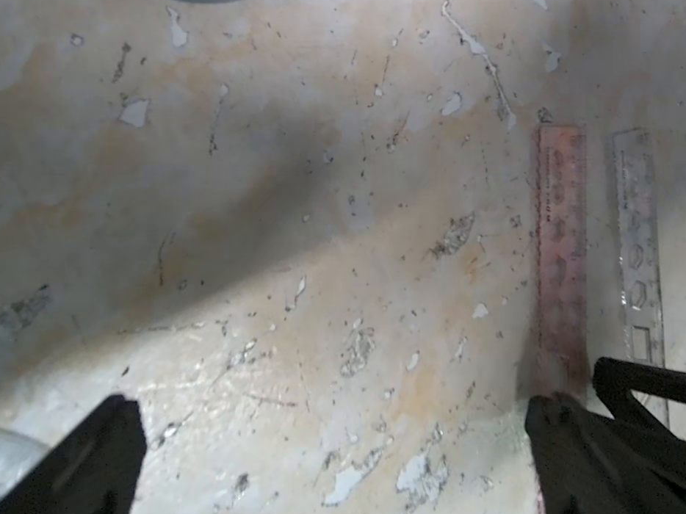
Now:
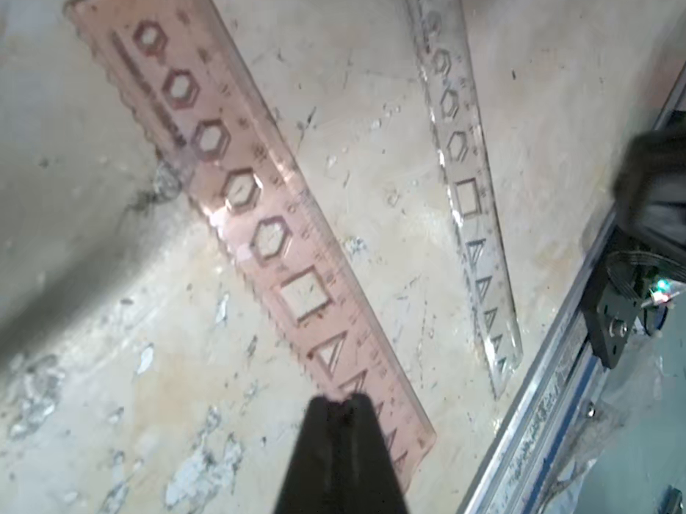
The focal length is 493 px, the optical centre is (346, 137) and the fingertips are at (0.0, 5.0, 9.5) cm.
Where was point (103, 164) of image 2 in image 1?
[425, 216]
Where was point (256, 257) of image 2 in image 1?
[487, 318]
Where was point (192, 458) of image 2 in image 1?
[419, 458]
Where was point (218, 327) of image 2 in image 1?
[455, 362]
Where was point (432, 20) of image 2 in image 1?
[631, 186]
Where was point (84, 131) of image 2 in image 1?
[421, 192]
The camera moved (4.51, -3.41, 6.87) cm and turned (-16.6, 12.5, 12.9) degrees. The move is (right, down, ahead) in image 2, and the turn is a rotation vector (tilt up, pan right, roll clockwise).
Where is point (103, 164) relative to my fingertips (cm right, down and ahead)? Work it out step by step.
Match in image 1: (425, 216)
Lens distortion: small
With the camera's turn undone = (425, 216) rotated by (16.6, -12.5, -12.9) degrees = (316, 65)
Parallax in x = 316 - 103 = 213 px
Pixels from centre = 316 - 346 = -30 px
Depth = (focal length * move right - pixels from centre * move ahead) / parallax = (493 * 4.51 - (-30) * 6.87) / 213 = (2223.43 - (-206.1)) / 213 = 2429.53 / 213 = 11.4 cm
Right of the camera = (x - centre x) * depth / focal length = (103 - 346) * 11.4 / 493 = -5.6 cm
Down from the camera = (y - centre y) * depth / focal length = (164 - 137) * 11.4 / 493 = 0.6 cm
From the fingertips = (right, down, depth) - fingertips = (-5.6, 0.6, 11.4) - (0.0, 5.0, 9.5) = (-5.6, -4.4, 1.9) cm
Between the fingers? no
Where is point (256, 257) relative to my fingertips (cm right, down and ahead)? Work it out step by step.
Match in image 1: (487, 318)
Lens distortion: small
With the camera's turn undone = (487, 318) rotated by (16.6, -12.5, -12.9) degrees = (390, 144)
Parallax in x = 390 - 256 = 134 px
Pixels from centre = 390 - 346 = 44 px
Depth = (focal length * move right - pixels from centre * move ahead) / parallax = (493 * 4.51 - 44 * 6.87) / 134 = (2223.43 - 302.28) / 134 = 1921.15 / 134 = 14.3 cm
Right of the camera ~ -2.6 cm
Down from the camera ~ 3.3 cm
From the fingertips = (right, down, depth) - fingertips = (-2.6, 3.3, 14.3) - (0.0, 5.0, 9.5) = (-2.6, -1.7, 4.8) cm
Between the fingers? no
